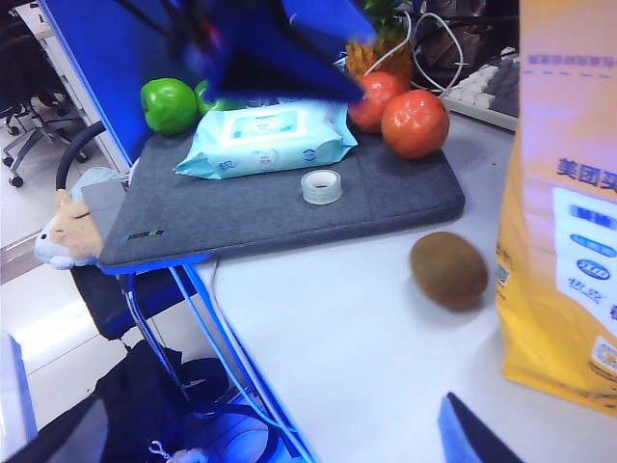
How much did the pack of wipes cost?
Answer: I can't tell what the pack of wipes cost from this photo.
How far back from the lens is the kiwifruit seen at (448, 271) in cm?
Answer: approx. 37.2 cm
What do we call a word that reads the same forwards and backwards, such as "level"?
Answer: A word that reads the same in both directions is called a palindrome.
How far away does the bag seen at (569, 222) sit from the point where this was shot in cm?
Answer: approx. 20.2 cm
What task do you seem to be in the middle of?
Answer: I seem to be reaching toward items on a desk, perhaps to pick one up, though the exact goal isn't clear.
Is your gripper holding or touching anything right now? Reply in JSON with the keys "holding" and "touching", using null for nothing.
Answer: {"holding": null, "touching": null}
